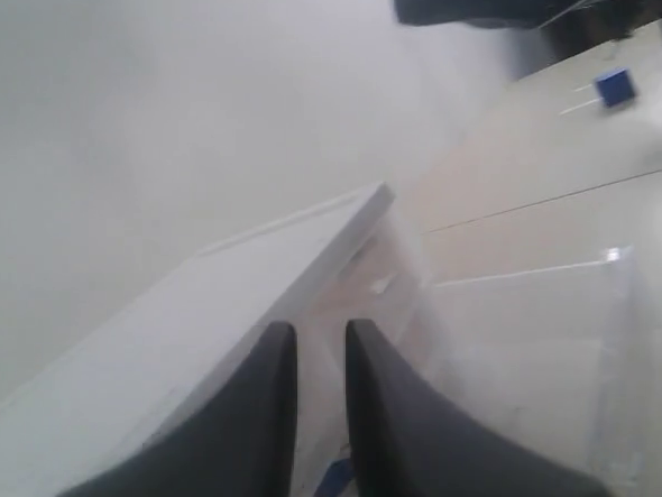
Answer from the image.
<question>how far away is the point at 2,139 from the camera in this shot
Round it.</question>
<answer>22 inches</answer>
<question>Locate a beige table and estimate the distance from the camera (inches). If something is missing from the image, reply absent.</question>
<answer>546,200, 34 inches</answer>
